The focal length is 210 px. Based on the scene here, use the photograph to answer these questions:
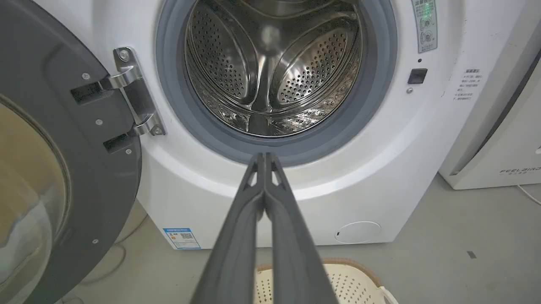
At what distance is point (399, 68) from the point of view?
0.955 feet

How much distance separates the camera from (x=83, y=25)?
0.798ft

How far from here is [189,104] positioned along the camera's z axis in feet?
1.117

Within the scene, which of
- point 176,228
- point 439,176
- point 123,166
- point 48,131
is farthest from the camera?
point 439,176

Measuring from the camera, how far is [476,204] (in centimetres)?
65.9

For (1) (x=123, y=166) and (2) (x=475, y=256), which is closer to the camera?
(1) (x=123, y=166)

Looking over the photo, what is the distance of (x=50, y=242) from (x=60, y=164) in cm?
9.0

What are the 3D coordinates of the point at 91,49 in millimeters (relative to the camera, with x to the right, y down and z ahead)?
(-224, -125, 257)

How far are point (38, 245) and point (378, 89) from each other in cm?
46.2

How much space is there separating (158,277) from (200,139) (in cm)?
45.1

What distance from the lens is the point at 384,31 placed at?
0.852ft

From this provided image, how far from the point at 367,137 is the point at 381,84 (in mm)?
100

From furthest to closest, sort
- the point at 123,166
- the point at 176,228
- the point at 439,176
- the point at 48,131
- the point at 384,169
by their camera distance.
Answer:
the point at 439,176 → the point at 176,228 → the point at 384,169 → the point at 123,166 → the point at 48,131

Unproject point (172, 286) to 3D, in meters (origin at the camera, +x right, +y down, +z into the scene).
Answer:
(-0.248, 0.367, 0.535)

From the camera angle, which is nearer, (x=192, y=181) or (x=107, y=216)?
(x=107, y=216)

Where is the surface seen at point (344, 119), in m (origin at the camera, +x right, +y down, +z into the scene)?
(0.137, -0.048, 0.370)

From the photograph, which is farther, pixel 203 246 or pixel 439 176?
pixel 439 176

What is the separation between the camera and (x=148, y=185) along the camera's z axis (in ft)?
1.359

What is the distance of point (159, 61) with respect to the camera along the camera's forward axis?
0.942 ft

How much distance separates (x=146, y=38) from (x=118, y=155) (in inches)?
6.59

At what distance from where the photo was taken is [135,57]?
0.932 ft

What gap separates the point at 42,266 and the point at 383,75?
482 mm

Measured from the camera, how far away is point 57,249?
0.890 feet
